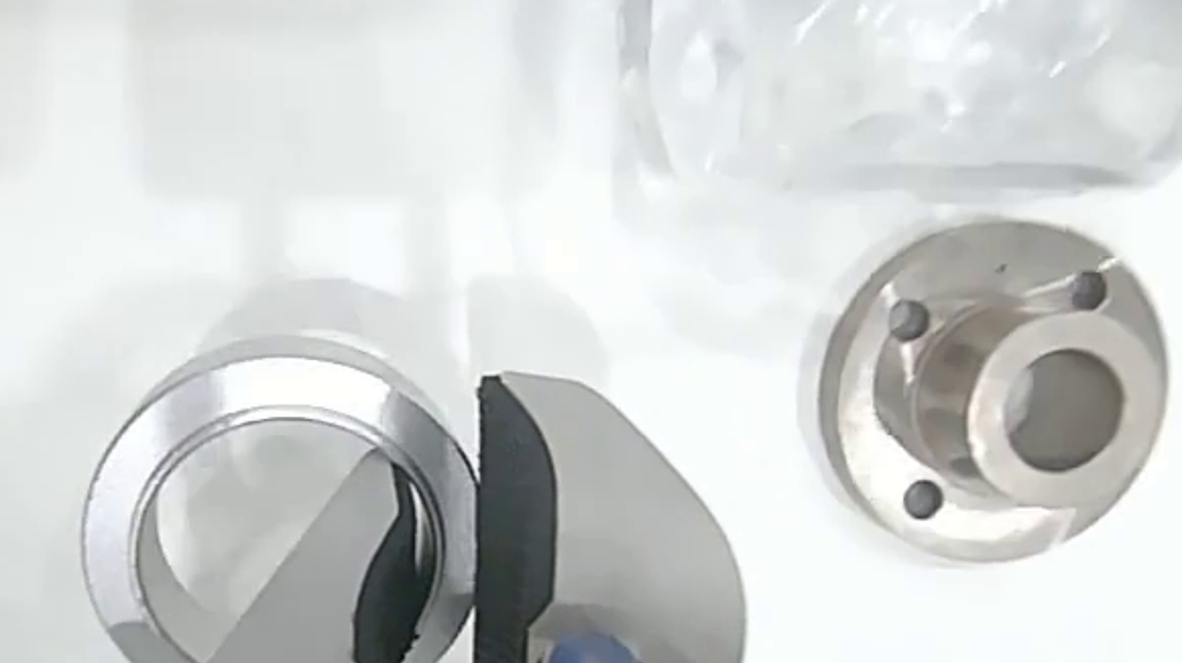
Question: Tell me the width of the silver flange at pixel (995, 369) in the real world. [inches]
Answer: 2.0in

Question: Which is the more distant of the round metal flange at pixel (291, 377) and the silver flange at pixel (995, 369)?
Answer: The silver flange

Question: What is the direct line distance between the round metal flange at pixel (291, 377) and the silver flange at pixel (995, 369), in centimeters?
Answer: 10.3cm

